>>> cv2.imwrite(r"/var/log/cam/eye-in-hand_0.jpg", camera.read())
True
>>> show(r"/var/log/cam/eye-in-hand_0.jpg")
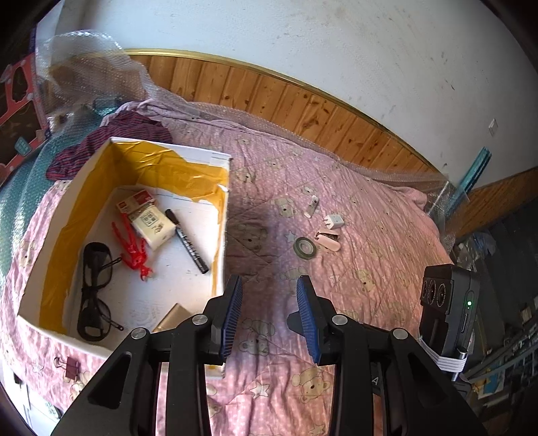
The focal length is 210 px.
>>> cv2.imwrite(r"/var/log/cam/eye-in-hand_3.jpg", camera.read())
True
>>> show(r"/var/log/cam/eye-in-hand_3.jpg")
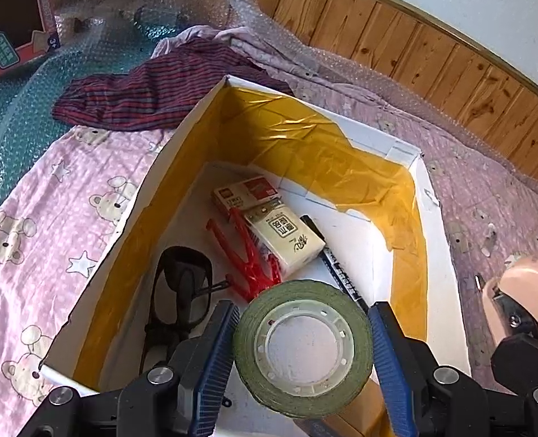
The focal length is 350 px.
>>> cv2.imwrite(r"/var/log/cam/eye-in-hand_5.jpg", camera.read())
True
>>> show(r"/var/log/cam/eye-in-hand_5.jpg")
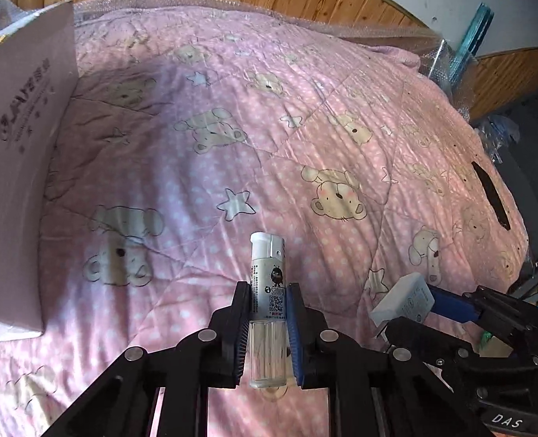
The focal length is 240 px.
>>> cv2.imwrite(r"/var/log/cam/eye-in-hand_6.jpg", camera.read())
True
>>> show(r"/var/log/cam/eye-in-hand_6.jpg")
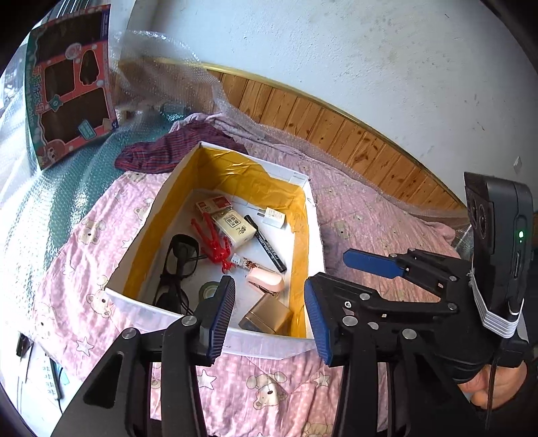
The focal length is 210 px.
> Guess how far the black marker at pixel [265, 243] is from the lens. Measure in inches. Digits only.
15.2
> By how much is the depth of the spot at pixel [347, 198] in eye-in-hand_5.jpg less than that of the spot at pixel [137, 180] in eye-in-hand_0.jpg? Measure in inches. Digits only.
4.6
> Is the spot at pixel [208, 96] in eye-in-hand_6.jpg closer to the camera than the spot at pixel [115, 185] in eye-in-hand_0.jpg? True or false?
False
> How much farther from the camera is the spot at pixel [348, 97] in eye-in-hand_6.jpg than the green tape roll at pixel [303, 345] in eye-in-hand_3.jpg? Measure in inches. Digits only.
18.2
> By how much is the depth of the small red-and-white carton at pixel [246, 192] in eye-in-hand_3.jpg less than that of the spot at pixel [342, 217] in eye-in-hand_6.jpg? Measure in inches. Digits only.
7.6
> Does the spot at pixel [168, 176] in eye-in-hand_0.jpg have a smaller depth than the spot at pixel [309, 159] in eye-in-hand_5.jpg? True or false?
False
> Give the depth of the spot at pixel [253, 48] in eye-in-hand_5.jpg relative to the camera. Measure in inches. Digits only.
13.3
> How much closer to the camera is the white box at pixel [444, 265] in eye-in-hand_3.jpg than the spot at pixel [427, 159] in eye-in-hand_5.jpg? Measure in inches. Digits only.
3.0
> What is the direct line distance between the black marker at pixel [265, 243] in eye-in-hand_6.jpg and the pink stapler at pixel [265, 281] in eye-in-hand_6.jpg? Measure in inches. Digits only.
3.7
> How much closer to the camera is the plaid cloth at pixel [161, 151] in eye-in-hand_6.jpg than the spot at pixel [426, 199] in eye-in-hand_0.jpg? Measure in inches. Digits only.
16.1
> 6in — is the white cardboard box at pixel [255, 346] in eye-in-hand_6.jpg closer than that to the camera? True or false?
False
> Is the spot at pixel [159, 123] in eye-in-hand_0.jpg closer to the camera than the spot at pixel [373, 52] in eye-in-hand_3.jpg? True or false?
True
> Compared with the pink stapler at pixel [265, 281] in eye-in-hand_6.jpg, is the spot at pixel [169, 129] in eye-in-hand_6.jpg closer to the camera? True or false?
False
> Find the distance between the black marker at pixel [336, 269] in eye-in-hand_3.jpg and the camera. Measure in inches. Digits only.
13.6
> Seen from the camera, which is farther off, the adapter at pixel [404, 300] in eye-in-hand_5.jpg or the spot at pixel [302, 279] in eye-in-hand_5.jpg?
spot at pixel [302, 279] in eye-in-hand_5.jpg
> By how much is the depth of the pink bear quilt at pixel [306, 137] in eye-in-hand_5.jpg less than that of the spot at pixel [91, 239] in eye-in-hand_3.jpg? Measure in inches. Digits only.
2.5
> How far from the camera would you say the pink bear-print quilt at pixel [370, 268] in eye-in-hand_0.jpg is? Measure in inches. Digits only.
17.9
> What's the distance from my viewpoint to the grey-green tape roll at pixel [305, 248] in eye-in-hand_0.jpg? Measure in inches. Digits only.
16.5
